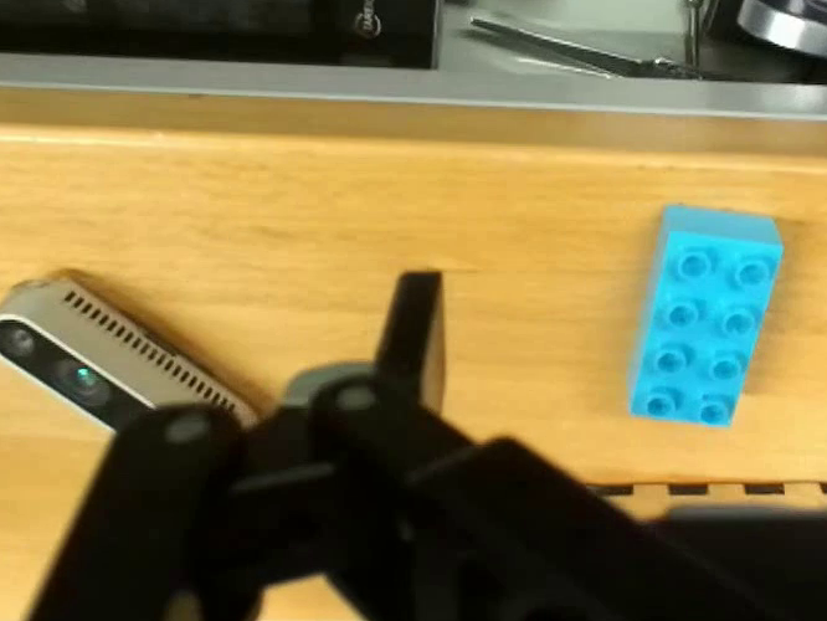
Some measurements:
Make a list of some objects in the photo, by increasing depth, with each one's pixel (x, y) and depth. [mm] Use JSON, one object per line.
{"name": "blue toy brick", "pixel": [713, 273], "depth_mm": 252}
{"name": "metal tweezers", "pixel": [596, 60], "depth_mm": 385}

